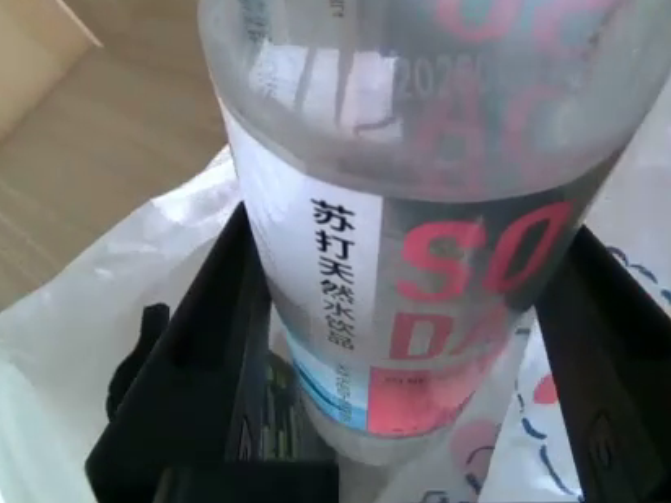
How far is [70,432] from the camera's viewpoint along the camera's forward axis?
0.824ft

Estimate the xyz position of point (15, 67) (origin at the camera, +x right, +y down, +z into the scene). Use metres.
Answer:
(-0.315, -0.182, 0.524)

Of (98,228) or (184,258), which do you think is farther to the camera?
(98,228)

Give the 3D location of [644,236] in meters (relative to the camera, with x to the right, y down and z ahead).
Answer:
(0.089, -0.004, 0.150)

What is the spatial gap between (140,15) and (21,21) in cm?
11.3

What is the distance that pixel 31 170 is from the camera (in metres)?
0.531

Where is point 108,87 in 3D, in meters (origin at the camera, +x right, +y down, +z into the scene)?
(-0.243, -0.176, 0.569)

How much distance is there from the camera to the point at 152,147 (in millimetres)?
483

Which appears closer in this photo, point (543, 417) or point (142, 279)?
point (543, 417)

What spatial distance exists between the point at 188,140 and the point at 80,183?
112 millimetres

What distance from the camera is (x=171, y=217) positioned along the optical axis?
0.281 metres

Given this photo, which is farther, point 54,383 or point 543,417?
point 54,383

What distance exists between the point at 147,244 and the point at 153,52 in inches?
14.64

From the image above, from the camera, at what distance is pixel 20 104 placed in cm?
54.1

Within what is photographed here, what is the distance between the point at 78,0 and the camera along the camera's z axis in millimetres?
516

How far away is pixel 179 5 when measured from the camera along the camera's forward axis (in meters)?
0.589

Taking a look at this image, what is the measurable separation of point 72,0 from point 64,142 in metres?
0.138

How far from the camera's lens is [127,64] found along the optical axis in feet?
1.892

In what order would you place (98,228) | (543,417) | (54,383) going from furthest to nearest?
(98,228)
(54,383)
(543,417)

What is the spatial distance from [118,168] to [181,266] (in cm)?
24.4

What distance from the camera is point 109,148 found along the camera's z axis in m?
0.504

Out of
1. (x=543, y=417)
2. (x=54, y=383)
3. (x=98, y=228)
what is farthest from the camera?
(x=98, y=228)

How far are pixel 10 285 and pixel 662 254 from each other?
0.470 metres
